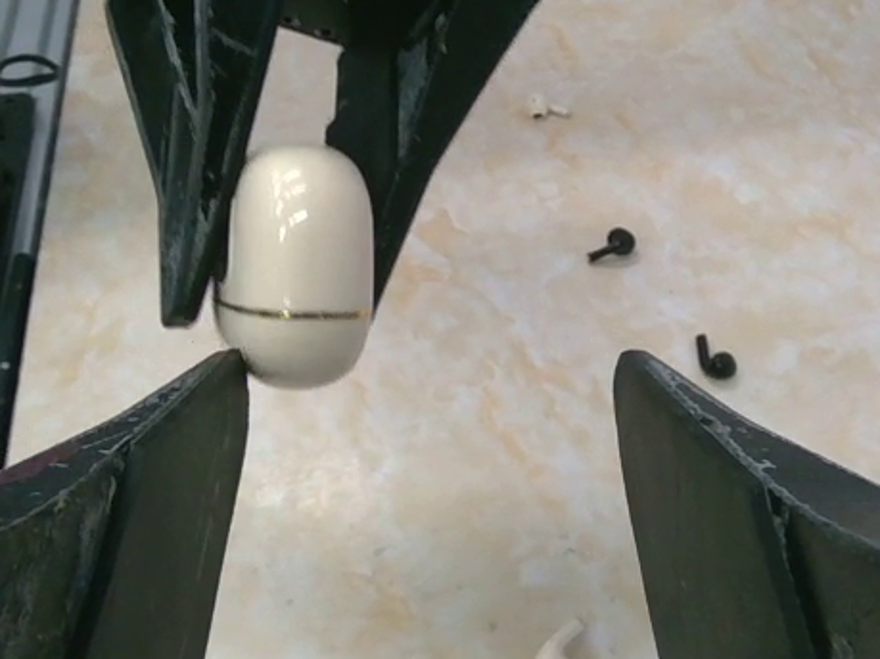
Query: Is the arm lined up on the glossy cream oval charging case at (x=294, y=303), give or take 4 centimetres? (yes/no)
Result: yes
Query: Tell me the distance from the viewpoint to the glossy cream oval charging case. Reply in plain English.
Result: Looks like 13.5 centimetres.
